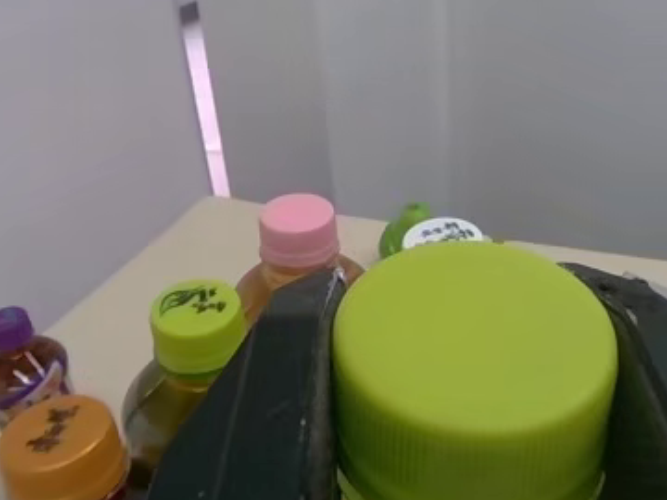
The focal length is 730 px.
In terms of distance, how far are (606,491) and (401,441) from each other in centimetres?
2.6

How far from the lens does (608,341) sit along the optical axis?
0.074 metres

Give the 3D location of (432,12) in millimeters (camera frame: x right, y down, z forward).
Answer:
(148, -353, 1058)

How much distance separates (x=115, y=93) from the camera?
33.79 inches

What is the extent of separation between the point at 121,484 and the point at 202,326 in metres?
0.057

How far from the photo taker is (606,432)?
0.076 m

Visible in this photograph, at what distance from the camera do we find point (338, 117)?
97.9 centimetres

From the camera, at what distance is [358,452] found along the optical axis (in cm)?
7.7

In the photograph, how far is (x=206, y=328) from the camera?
260 mm

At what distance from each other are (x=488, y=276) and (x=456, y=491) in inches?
0.97

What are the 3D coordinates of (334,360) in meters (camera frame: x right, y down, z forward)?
(0.000, 0.011, 0.077)

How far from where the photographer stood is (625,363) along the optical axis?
0.243 feet

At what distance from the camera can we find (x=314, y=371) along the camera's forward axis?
73 mm

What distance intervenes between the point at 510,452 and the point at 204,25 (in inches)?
39.16

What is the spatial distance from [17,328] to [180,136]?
1.682 feet

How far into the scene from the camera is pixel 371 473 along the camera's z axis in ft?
0.251

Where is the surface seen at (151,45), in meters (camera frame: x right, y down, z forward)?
(-0.219, -0.248, 0.890)
